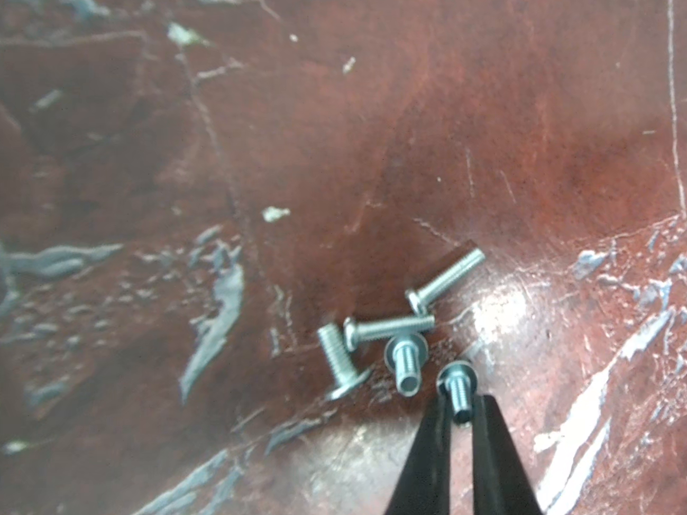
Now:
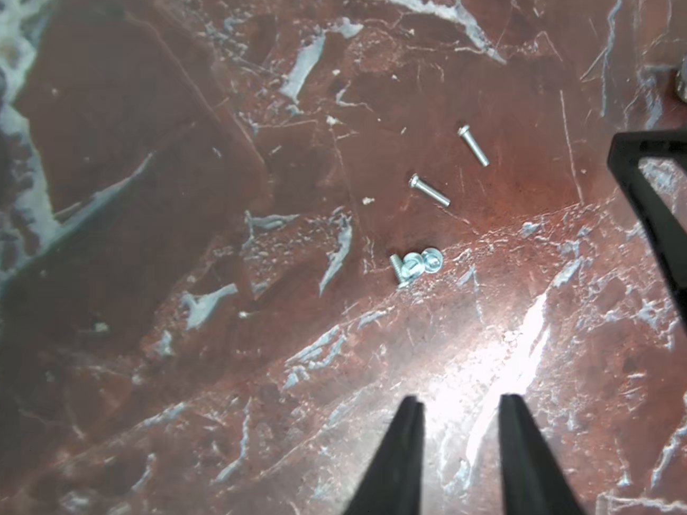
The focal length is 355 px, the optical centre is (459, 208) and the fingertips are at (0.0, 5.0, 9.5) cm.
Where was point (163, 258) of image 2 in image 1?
out of view
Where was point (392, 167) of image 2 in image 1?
[326, 143]
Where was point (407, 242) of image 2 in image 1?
[361, 293]
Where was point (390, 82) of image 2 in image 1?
out of view
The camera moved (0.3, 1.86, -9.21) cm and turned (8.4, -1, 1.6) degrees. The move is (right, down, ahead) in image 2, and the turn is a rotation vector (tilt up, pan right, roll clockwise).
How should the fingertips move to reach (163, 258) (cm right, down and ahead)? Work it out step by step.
Same point in image 1: out of view, so can't triangulate
Depth ≈ 15.9 cm
Right of the camera = (x − centre x) × depth / focal length = (163 − 459) × 15.9 / 355 = -13.3 cm
Down from the camera = (y − centre y) × depth / focal length = (258 − 208) × 15.9 / 355 = 2.2 cm
From the fingertips = (right, down, depth) − fingertips = (-13.3, 2.2, 15.9) − (0.0, 5.0, 9.5) = (-13.3, -2.8, 6.4) cm
Between the fingers? no
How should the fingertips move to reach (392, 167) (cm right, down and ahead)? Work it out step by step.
Same point in image 1: (326, 143)
Lens distortion: small
Corrected for the turn = (326, 143) rotated by (-8.4, 1, -1.6) degrees = (334, 200)
Parallax in x = 334 − 392 = -58 px
Pixels from centre = 334 − 459 = -125 px
Depth = (focal length × move right − pixels from centre × move ahead) / parallax = (355 × 0.3 − (-125) × (-9.21)) / (-58) = (106.5 − 1151.25) / (-58) = -1044.75 / (-58) = 18.0 cm
Right of the camera = (x − centre x) × depth / focal length = (392 − 459) × 18.0 / 355 = -3.4 cm
Down from the camera = (y − centre y) × depth / focal length = (167 − 208) × 18.0 / 355 = -2.1 cm
From the fingertips = (right, down, depth) − fingertips = (-3.4, -2.1, 18.0) − (0.0, 5.0, 9.5) = (-3.4, -7.1, 8.5) cm
Between the fingers? no
